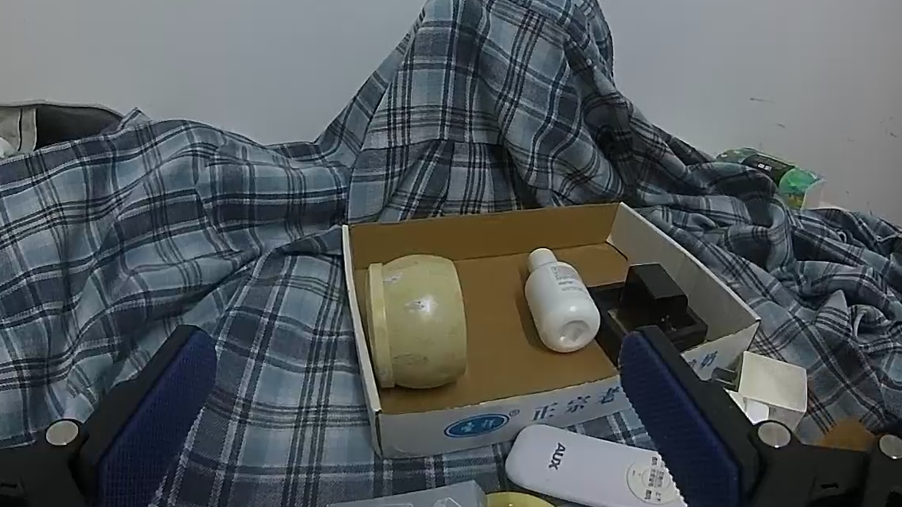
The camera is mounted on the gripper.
Using screen coordinates where y increases downward, is the dy needed to move a cursor from the white remote to the black block at <650, 303> negative or positive?

negative

If the wrist camera were aimed at the cream jar, which way should it pan to aim at the white bottle at <560, 311>, right or left?

right

For an observer way out past the black block at <650, 303> and the white remote, facing the camera, which would be the background object, the black block at <650, 303> or the white remote?

the white remote

Would pushing the cream jar to the left, as seen from the camera, move it toward the white remote?

no

If the image were rotated 180 degrees, which side would the white remote be on, left or right?

left

